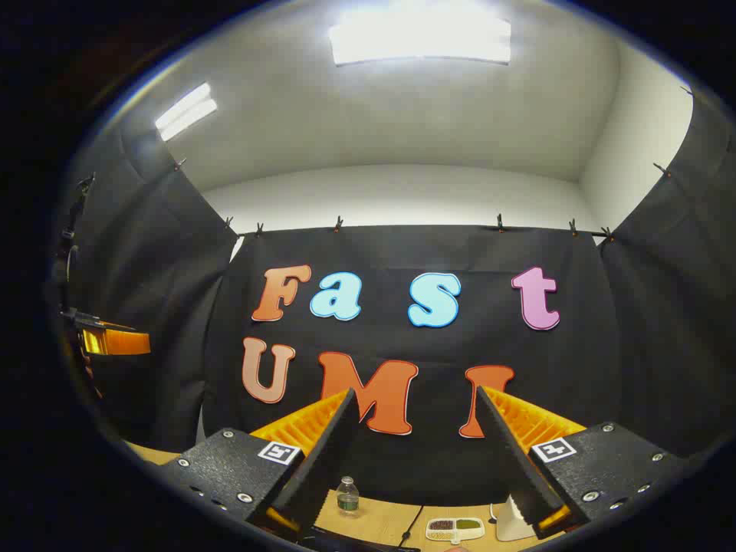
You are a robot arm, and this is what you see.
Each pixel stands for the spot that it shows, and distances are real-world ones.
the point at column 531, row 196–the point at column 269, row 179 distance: 2799 mm
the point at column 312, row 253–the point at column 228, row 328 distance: 559 mm
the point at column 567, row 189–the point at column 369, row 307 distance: 2382 mm
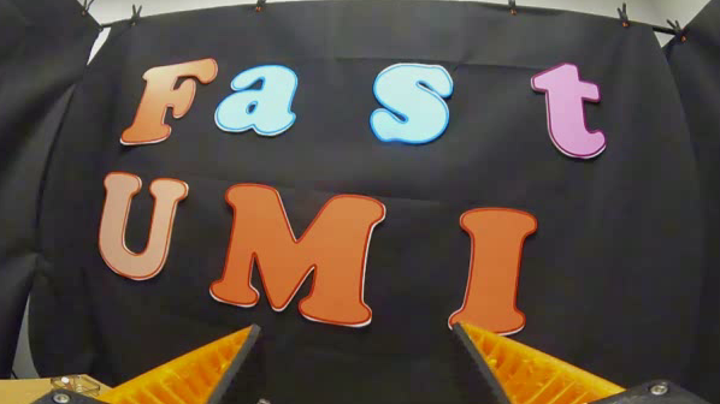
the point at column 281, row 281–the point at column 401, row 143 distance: 410 mm
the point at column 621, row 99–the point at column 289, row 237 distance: 859 mm
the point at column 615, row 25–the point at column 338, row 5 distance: 815 mm
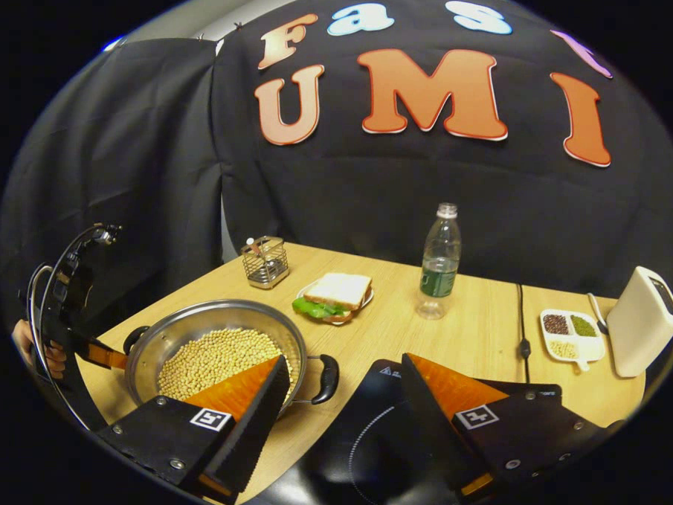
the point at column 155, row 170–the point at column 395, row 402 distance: 944 mm
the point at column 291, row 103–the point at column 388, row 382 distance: 784 mm
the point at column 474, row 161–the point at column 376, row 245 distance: 395 mm
